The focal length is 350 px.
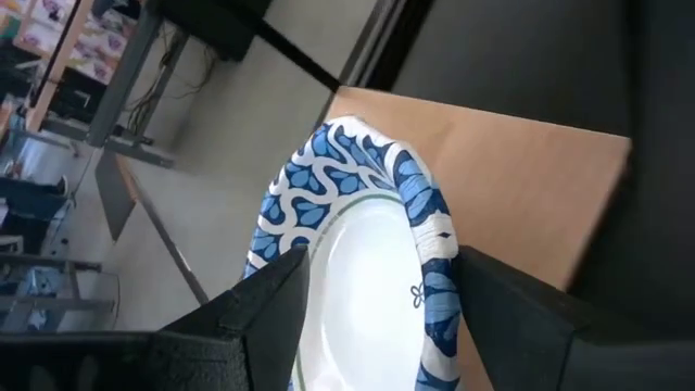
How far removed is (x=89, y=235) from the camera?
11.686 ft

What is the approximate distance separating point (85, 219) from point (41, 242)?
0.416m

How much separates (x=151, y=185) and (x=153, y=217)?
347 millimetres

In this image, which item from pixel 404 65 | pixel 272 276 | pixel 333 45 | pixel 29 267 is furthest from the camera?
pixel 29 267

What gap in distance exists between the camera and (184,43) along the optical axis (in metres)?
2.405

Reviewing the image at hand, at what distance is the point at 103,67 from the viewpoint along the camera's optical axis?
2.117 metres

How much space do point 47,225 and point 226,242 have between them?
2.795 metres

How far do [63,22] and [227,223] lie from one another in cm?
160.7

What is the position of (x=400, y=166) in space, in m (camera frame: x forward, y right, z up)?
(0.120, 0.017, 0.011)

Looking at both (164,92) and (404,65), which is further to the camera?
(164,92)

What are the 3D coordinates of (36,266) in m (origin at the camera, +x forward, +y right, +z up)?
(3.117, -2.819, -0.609)

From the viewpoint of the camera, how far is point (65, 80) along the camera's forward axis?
2011 mm

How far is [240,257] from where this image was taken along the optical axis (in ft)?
6.071

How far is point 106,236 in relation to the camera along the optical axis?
3.268m

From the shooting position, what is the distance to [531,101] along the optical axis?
0.235 meters

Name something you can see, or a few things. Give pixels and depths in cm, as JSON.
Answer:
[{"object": "light-wood shelf", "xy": [510, 185], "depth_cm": 18.3}]

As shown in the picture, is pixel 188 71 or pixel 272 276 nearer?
pixel 272 276

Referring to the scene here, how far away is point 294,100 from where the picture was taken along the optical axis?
6.349 feet
